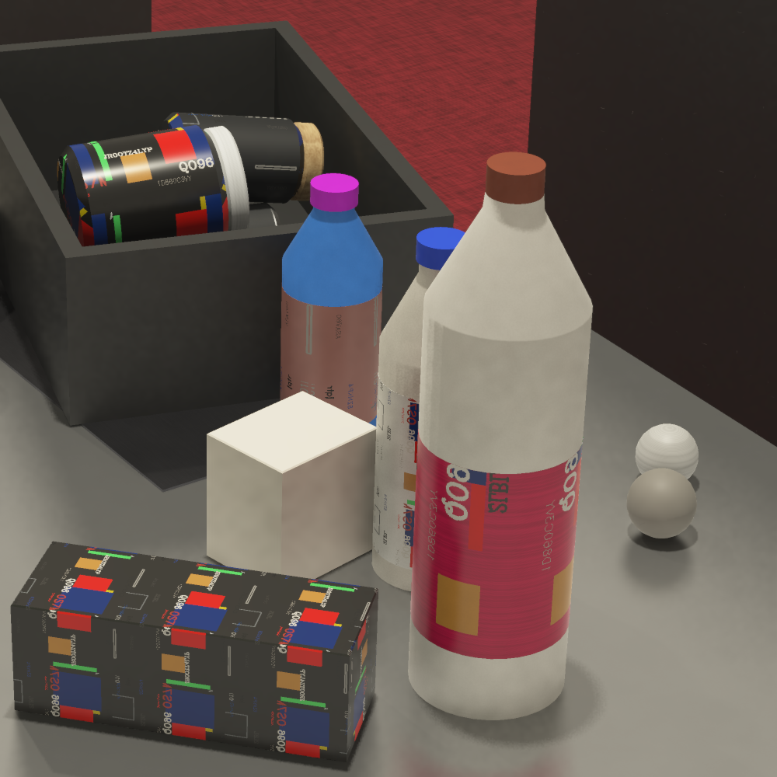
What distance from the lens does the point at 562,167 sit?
236.1cm

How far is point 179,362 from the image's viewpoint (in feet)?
5.708

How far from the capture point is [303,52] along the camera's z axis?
201.2 cm

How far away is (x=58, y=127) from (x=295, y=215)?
19.3cm

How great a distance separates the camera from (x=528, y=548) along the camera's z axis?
141.1 centimetres

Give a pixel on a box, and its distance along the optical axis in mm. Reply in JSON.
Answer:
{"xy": [195, 650], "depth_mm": 1408}

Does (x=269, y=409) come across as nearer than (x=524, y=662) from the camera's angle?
No

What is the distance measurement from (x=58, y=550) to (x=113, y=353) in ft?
0.900

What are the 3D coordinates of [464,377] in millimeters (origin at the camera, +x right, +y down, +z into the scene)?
(39, -6, 1367)

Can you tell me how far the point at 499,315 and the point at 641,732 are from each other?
10.23 inches

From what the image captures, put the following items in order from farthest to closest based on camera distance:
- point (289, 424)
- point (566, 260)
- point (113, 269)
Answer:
point (113, 269) → point (289, 424) → point (566, 260)

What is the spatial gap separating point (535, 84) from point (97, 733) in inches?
42.25

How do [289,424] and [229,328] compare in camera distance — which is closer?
[289,424]

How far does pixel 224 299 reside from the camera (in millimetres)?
1729

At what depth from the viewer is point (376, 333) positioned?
1.695 metres

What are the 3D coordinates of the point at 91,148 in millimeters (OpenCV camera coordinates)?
(-199, -161, 1791)

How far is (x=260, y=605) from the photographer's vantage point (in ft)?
4.683

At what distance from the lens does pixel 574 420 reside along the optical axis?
1394 millimetres
